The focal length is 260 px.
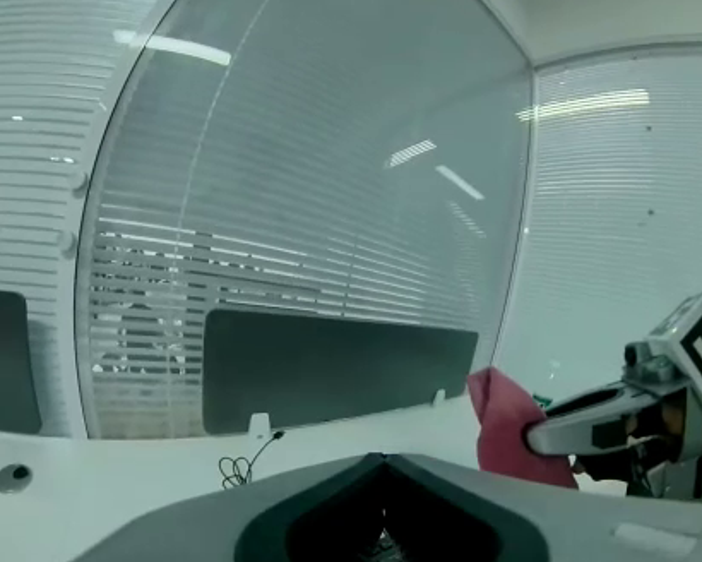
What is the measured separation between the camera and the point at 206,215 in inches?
16.91

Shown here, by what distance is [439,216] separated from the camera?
0.706 m

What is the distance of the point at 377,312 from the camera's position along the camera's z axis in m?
0.625

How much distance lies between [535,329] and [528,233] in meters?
0.394

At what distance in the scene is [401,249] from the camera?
0.647m

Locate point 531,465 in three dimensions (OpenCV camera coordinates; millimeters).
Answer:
(139, 139, 137)

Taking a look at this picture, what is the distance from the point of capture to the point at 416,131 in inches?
25.30

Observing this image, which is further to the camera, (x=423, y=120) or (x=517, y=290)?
(x=517, y=290)

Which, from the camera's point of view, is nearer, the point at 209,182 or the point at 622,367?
the point at 209,182

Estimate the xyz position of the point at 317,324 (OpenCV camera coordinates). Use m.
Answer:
(-0.066, 0.084, 0.498)

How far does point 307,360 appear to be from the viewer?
49.1 centimetres

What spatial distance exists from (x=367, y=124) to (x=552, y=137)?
2.933 ft

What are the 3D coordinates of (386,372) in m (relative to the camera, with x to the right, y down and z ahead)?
(0.085, 0.225, 0.600)

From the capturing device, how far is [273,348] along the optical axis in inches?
17.92

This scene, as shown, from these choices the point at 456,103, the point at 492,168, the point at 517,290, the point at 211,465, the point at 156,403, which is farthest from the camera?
the point at 517,290

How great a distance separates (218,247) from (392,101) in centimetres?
53.1

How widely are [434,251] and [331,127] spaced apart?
0.406 meters

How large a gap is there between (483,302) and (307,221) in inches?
26.84

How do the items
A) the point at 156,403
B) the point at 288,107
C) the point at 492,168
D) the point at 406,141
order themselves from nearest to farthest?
the point at 156,403 → the point at 288,107 → the point at 406,141 → the point at 492,168

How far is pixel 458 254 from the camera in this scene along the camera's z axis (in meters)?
0.761

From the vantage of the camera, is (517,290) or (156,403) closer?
(156,403)

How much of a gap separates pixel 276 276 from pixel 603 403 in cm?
50.9

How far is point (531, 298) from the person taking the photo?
85.5 centimetres
